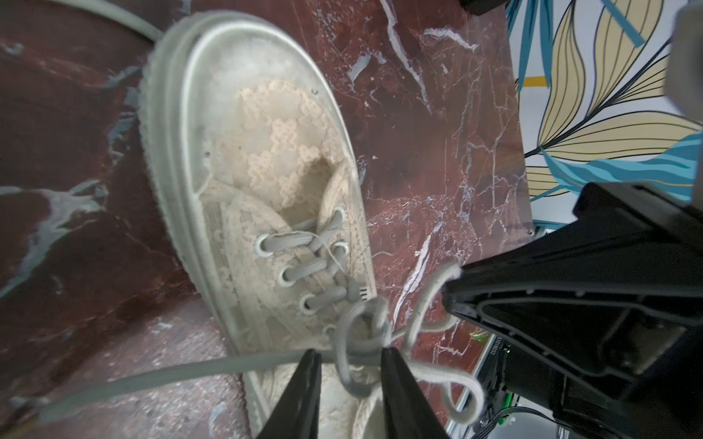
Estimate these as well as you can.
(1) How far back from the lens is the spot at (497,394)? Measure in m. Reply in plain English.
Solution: Its depth is about 0.336m.
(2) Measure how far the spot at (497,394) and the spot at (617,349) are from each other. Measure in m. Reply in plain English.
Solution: That's roughly 0.310m.
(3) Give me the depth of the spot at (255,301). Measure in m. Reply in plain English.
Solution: About 0.099m from the camera.
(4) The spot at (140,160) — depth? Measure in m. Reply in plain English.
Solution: Roughly 0.112m.
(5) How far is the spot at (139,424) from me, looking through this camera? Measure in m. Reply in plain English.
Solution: Somewhere near 0.113m.
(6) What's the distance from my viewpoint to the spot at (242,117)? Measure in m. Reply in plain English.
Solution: It's about 0.096m away.
